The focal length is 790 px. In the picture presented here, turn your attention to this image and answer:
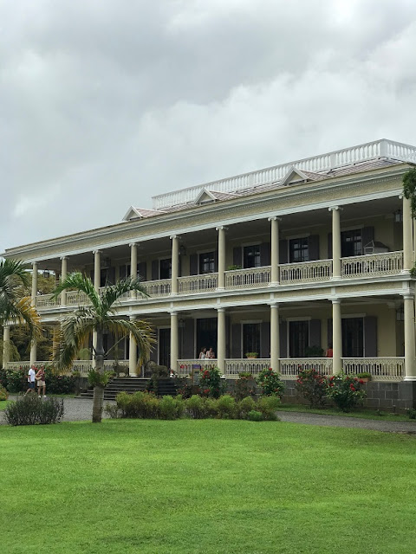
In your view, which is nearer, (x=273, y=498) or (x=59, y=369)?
(x=273, y=498)

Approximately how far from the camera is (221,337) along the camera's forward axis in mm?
29891

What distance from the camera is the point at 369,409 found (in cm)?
2456

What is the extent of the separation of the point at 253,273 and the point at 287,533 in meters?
22.1

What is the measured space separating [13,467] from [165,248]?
25.2m

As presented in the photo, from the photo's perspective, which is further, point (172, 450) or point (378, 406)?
point (378, 406)

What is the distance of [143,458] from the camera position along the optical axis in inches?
493

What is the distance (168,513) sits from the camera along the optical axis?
8422 mm

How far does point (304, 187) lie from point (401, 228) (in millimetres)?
3545

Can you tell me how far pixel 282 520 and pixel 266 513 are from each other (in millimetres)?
359

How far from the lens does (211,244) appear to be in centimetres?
3431

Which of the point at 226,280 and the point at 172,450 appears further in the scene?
the point at 226,280

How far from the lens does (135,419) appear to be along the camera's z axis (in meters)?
20.7

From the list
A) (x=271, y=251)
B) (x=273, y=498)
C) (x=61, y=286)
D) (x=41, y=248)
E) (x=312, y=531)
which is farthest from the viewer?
(x=41, y=248)

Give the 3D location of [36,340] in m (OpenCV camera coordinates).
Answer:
(-5.82, 2.17, 26.98)

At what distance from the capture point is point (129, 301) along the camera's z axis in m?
34.2

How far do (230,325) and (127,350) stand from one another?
258 inches

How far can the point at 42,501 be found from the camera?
9.02 meters

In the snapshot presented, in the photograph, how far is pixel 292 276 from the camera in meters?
28.5

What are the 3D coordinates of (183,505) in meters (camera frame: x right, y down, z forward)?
(-0.28, 2.55, 8.88)

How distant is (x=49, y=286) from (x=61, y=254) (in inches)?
424

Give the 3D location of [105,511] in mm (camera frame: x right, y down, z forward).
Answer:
(-1107, 2528, 8555)

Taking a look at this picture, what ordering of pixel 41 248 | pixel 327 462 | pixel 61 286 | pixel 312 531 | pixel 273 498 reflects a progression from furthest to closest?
pixel 41 248 > pixel 61 286 > pixel 327 462 > pixel 273 498 > pixel 312 531
